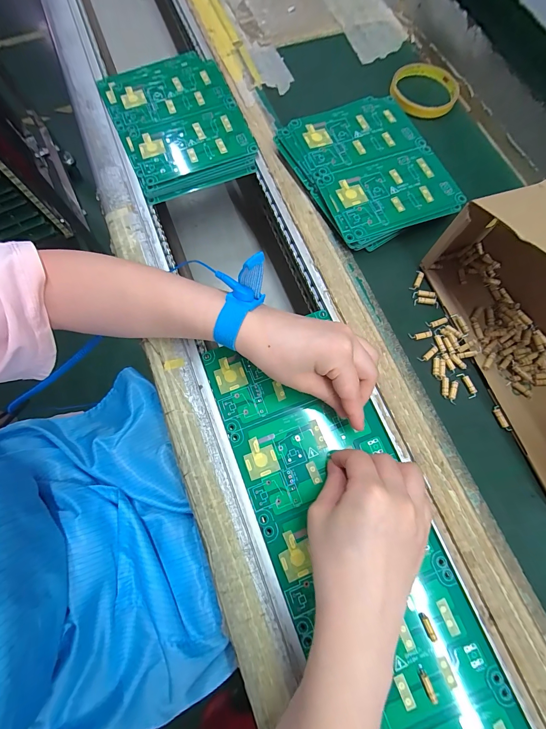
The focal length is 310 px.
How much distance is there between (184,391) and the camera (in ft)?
0.942

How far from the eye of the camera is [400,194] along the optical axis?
12.79 inches

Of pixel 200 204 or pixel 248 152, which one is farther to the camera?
pixel 200 204

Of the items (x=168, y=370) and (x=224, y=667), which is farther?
(x=224, y=667)

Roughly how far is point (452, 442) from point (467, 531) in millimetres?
72

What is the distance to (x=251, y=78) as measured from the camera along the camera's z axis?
391mm

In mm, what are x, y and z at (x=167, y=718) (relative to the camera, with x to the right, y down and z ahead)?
(-123, 411, 358)

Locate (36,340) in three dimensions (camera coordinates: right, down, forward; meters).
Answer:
(-0.203, -0.021, 0.263)

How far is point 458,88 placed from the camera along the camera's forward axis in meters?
0.383

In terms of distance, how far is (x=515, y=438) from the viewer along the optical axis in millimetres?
275

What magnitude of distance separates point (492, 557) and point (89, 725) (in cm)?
45.7

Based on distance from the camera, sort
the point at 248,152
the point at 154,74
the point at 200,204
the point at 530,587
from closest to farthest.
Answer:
the point at 530,587 < the point at 248,152 < the point at 154,74 < the point at 200,204

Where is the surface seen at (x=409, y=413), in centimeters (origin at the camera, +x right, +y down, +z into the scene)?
(12.5, 4.5, 28.3)

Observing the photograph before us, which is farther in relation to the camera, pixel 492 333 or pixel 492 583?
pixel 492 333

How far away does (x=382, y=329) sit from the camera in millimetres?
301

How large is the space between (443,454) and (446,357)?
0.295 ft

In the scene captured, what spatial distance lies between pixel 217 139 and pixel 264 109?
77 mm

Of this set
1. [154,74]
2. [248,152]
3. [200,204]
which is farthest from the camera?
[200,204]

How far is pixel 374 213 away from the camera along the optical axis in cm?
31.5

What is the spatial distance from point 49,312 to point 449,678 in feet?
1.456

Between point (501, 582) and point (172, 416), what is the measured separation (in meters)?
0.304

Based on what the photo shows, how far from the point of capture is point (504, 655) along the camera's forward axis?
0.781 ft

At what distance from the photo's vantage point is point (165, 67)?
396mm
